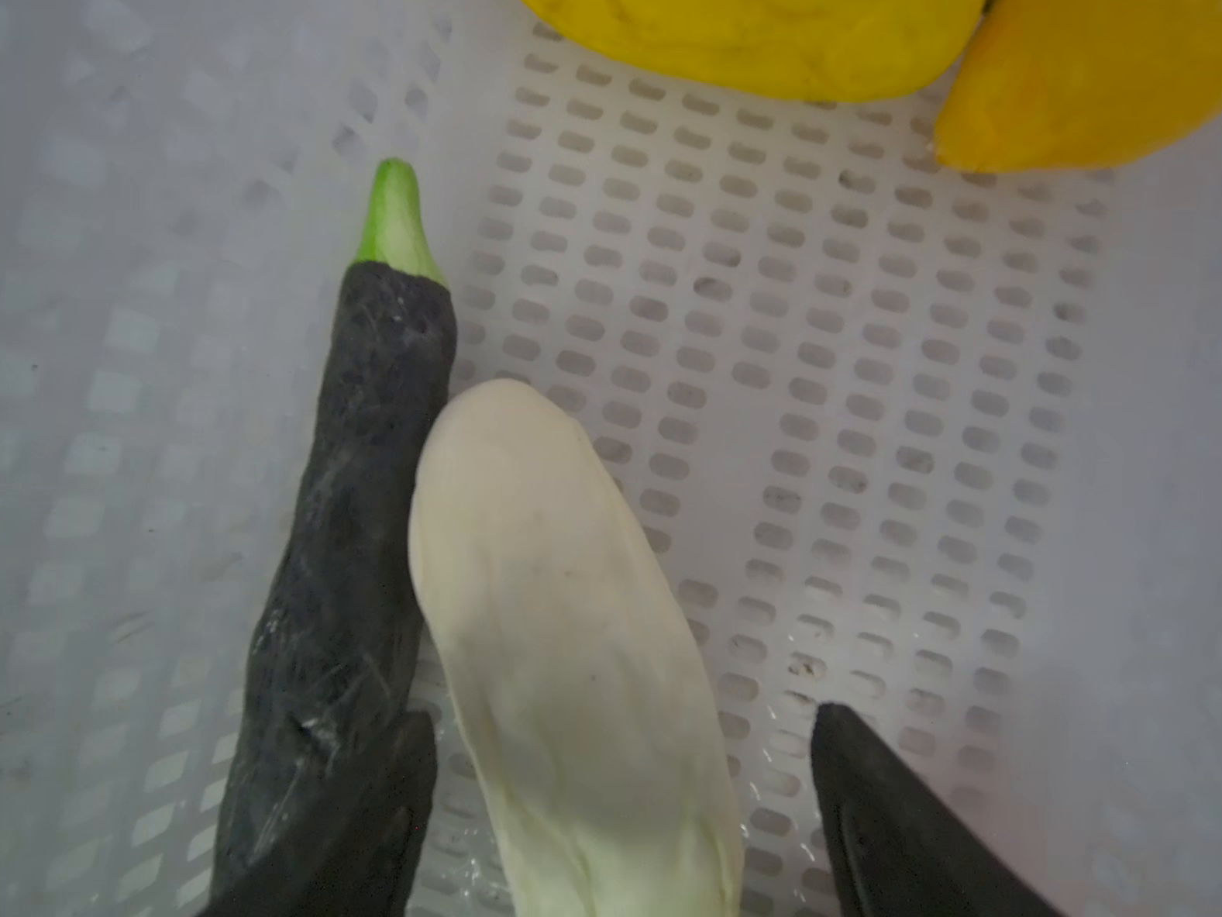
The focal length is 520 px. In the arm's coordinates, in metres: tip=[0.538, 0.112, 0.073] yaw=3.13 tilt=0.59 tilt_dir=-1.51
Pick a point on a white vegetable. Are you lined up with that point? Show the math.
White vegetable: at (566, 615)
Going straight down, the gripper lands at: (611, 732)
Gap right in the picture ≈ -0.008 m
Gap up in the picture ≈ 0.020 m
Picture right, in the arm's axes = (cos(yaw), sin(yaw)) = (cos(3.13), sin(3.13)) = (-1.000, 0.012)
Picture up, in the arm's axes = (-sin(yaw), cos(yaw)) = (-0.012, -1.000)
Move = gap right · picture right + gap up · picture up = -0.008 · (-1.000, 0.012) + 0.020 · (-0.012, -1.000) = (0.008, -0.020) m
New position = tip + move = (0.538, 0.112) + (0.008, -0.020) = (0.546, 0.092) m
Length of the move = √(0.008² + (-0.020)²) = 0.022 m
Lined up (within 0.02 m)? 0.022 ≥ 0.02, so no
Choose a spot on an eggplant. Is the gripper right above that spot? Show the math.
Eggplant: at (357, 503)
Going straight down, the gripper lands at: (611, 732)
Gap right in the picture ≈ -0.056 m
Gap up in the picture ≈ 0.039 m
Picture right, in the arm's axes = (cos(yaw), sin(yaw)) = (cos(3.13), sin(3.13)) = (-1.000, 0.012)
Picture up, in the arm's axes = (-sin(yaw), cos(yaw)) = (-0.012, -1.000)
Move = gap right · picture right + gap up · picture up = -0.056 · (-1.000, 0.012) + 0.039 · (-0.012, -1.000) = (0.056, -0.040) m
New position = tip + move = (0.538, 0.112) + (0.056, -0.040) = (0.594, 0.072) m
Length of the move = √(0.056² + (-0.040)²) = 0.069 m
Lined up (within 0.02 m)? 0.069 ≥ 0.02, so no
